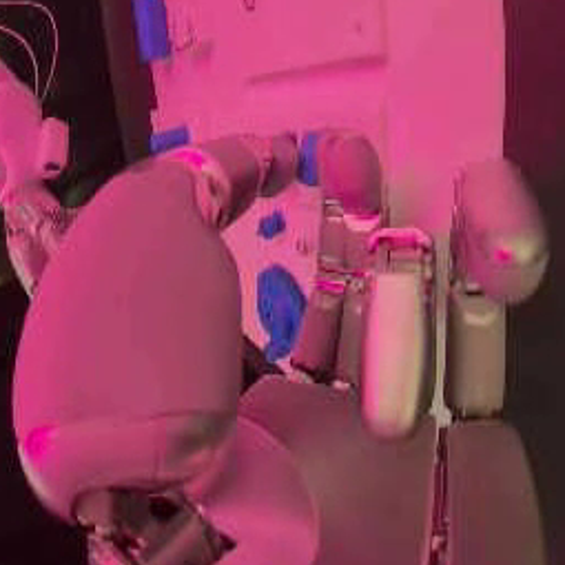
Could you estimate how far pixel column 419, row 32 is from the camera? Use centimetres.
9.8 cm
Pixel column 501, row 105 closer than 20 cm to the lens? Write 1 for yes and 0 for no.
1
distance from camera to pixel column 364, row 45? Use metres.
0.112 m
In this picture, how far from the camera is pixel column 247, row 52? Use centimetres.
16.9 cm
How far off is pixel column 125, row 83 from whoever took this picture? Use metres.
0.466 m
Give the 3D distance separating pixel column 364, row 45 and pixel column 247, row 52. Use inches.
3.6 in
